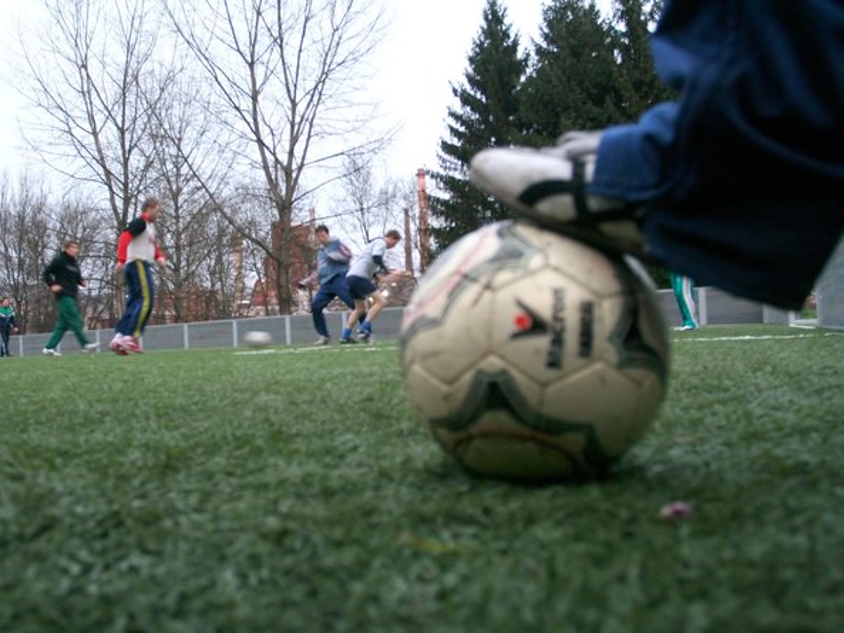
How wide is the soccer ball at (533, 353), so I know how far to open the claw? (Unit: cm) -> 22.4 cm
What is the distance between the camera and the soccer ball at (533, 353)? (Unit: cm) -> 103.5 cm
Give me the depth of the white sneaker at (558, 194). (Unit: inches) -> 40.7 in
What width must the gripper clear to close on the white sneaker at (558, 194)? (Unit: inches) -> 3.4 in
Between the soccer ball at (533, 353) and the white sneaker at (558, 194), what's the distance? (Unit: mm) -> 132 mm
